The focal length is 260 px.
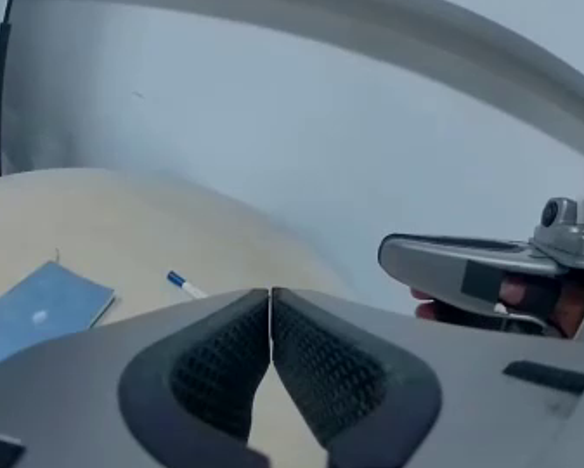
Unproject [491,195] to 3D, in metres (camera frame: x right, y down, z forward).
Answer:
(0.681, -0.098, 0.781)

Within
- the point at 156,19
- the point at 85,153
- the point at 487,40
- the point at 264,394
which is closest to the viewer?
the point at 264,394

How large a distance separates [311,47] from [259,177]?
0.483 m

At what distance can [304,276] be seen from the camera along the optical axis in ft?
2.285

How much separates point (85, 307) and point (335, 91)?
84.3cm

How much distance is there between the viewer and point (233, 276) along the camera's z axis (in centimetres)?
60.1

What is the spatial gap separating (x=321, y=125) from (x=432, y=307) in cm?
72.4

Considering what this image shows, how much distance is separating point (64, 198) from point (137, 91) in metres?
0.574

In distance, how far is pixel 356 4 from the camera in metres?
0.605

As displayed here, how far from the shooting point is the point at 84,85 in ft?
2.915

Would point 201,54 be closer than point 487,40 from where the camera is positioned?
No

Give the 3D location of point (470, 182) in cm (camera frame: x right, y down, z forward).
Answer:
(59.8, -14.2, 77.9)

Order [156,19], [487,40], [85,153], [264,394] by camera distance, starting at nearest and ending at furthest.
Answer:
[264,394], [487,40], [156,19], [85,153]

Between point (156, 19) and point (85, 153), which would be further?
point (85, 153)

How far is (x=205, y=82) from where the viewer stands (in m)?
0.795

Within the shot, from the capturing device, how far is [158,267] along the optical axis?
20.97 inches

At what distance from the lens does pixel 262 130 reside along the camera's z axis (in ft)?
2.742

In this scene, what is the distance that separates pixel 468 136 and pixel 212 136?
88.7 centimetres

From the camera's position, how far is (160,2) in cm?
68.0

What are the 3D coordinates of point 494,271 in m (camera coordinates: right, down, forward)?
(0.104, 0.024, 0.122)

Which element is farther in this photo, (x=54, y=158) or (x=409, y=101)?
(x=54, y=158)

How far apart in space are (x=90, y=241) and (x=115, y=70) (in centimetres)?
85.0

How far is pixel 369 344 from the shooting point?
0.073 m
